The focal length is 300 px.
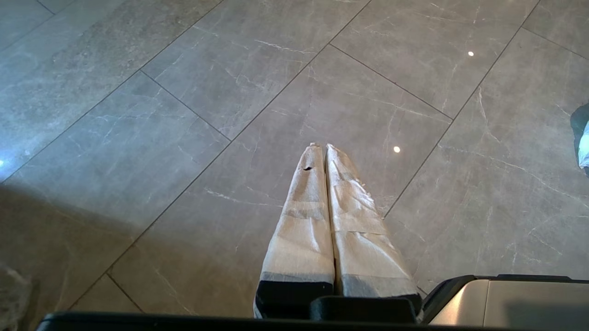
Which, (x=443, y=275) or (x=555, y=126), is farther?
(x=555, y=126)

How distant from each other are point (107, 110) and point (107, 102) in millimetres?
25

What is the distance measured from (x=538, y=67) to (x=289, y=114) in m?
0.719

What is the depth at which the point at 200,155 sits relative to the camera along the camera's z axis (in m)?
0.756

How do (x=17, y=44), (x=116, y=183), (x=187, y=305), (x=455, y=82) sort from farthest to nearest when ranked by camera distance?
(x=17, y=44) > (x=455, y=82) > (x=116, y=183) > (x=187, y=305)

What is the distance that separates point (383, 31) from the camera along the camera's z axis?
0.896 meters

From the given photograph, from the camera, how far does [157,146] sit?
0.766 m

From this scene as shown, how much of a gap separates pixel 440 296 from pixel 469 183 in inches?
15.77

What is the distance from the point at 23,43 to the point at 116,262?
2.531 feet

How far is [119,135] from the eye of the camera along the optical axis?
0.780 metres

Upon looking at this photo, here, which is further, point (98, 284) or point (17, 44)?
point (17, 44)

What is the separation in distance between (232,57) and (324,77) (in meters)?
0.278

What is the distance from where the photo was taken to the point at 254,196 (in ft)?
2.351

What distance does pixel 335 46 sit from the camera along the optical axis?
0.878 metres

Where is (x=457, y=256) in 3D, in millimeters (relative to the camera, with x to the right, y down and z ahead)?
(362, 193, 659)

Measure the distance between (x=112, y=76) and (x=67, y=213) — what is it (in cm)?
39.9

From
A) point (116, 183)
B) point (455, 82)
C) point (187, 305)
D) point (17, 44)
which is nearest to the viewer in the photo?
point (187, 305)

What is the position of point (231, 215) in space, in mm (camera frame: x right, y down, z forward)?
(-146, 107, 699)

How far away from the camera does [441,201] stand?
705 mm

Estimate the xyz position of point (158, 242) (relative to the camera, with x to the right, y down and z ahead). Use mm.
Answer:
(-309, 165, 679)

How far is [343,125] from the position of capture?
30.86 inches

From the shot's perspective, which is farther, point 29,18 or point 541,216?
point 29,18

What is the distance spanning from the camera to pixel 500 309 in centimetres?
38.8
